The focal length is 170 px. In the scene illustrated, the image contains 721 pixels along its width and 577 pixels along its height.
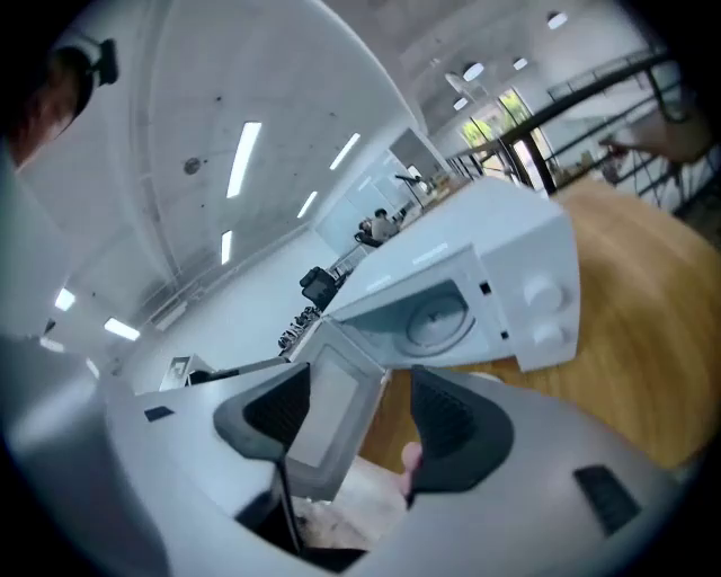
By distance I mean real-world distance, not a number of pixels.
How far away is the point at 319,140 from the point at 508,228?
4.751 meters

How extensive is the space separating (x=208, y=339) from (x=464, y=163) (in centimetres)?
656.2

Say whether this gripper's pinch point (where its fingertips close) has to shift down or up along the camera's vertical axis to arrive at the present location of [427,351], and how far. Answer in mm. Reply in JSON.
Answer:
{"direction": "down", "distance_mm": 97}

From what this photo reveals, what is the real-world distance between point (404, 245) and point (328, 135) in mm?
4667

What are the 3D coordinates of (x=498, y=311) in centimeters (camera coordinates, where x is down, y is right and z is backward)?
(3.7, 19.2, -19.9)

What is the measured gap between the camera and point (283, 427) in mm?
61

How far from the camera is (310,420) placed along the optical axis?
0.876 feet

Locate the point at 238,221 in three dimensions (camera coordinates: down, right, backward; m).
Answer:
(-1.621, -3.128, -3.619)

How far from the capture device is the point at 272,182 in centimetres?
344.7

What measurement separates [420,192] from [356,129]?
7.948 feet

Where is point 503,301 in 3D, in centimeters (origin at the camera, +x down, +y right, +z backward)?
(1.8, 16.0, -15.9)

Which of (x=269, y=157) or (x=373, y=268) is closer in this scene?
(x=373, y=268)

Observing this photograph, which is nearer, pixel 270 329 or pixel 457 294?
pixel 457 294

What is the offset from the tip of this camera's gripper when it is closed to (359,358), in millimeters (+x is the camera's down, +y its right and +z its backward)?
(130, 3, -295)

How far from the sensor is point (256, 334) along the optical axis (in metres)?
4.051

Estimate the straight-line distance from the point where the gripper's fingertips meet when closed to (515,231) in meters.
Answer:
0.177

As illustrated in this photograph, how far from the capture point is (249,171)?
265.8cm

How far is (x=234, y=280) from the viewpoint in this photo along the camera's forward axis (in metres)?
4.083

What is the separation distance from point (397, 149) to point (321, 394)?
17.655 ft

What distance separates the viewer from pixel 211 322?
345.3cm

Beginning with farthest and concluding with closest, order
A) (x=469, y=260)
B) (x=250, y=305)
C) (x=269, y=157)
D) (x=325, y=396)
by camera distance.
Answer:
(x=250, y=305) > (x=269, y=157) > (x=325, y=396) > (x=469, y=260)

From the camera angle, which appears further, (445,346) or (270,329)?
(270,329)

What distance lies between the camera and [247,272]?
4.328 meters

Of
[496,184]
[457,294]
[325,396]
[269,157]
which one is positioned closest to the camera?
[496,184]

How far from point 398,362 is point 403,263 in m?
0.267

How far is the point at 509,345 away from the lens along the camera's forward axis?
22.0 cm

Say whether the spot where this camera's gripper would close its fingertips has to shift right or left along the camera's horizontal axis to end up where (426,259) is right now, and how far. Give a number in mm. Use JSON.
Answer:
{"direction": "right", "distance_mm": 94}
